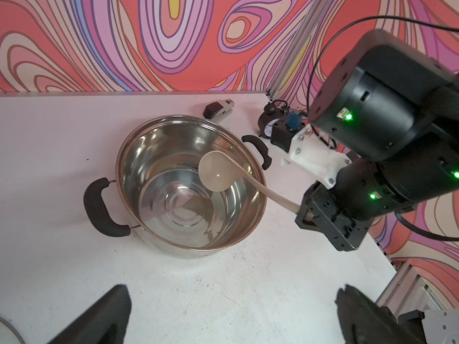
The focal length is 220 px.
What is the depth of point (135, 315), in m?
0.331
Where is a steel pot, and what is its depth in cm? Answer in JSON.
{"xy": [193, 221], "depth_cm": 44.9}
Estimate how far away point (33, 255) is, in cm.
32.2
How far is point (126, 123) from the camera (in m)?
0.522
